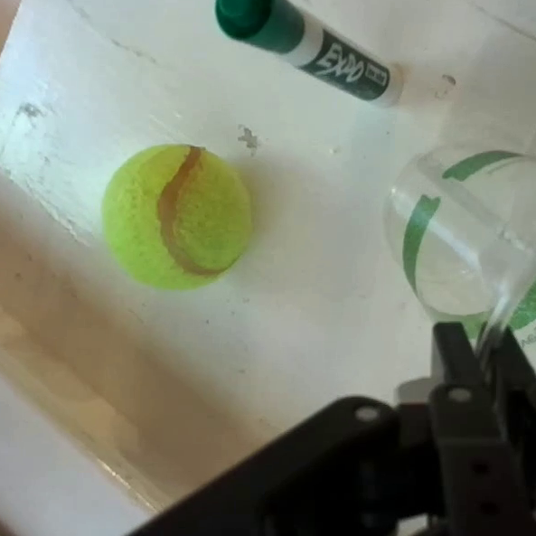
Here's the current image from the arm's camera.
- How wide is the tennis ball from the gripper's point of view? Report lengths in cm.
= 6.0
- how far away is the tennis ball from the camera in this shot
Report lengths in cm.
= 26.1
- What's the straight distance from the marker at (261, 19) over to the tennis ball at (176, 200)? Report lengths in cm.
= 10.2
